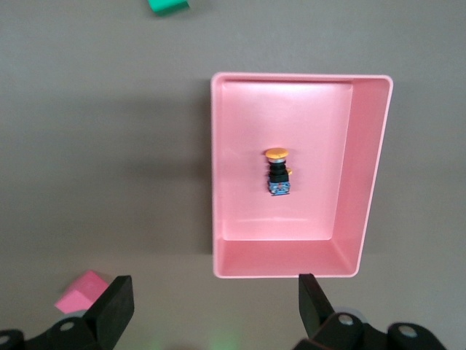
Moving forward 0.2m along where it's aimed, does the hand stay short of the bin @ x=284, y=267?
[a] No
[b] Yes
-> b
gripper pushed 0.7m where it points... still short of the button?
[a] No
[b] Yes
-> a
Should you shift left or right to be lined up with the bin?
[a] left
[b] right
-> b
The button: left or right of the hand?
[a] left
[b] right
-> b
